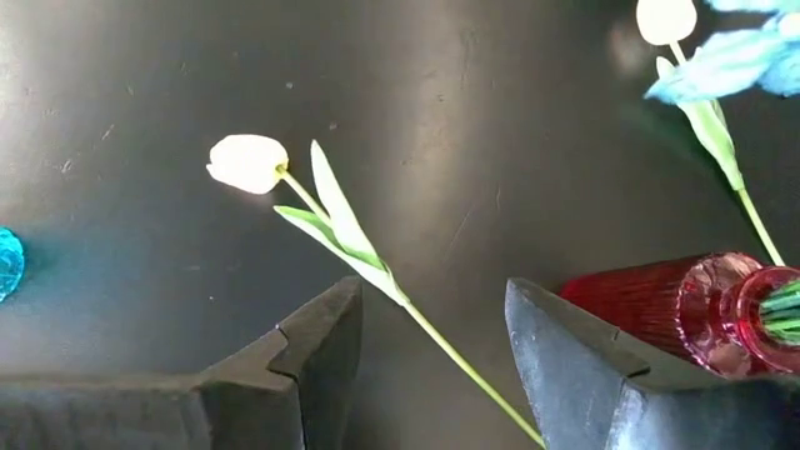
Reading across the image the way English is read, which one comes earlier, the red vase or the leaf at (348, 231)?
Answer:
the leaf
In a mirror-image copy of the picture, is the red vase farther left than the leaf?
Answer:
yes
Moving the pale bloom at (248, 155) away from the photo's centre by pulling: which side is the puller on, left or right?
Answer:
left
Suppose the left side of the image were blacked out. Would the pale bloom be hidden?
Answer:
yes
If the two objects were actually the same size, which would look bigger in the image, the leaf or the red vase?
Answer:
the red vase
